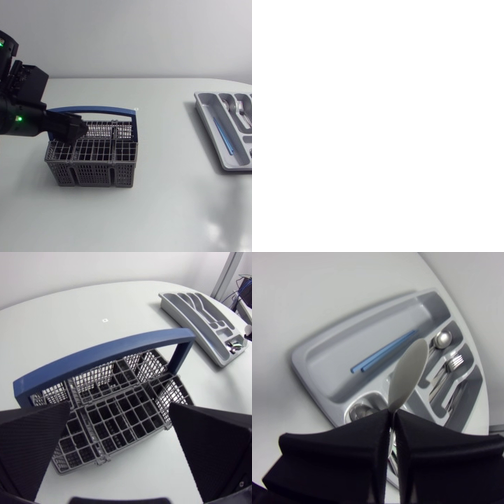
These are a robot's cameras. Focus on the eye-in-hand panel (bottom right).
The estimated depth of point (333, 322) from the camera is 23.1 cm.
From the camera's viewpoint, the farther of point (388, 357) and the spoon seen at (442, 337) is the spoon seen at (442, 337).
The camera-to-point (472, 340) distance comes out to 52.2 cm.
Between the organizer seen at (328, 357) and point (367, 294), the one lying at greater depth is point (367, 294).
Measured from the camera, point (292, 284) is 19.9 cm away.
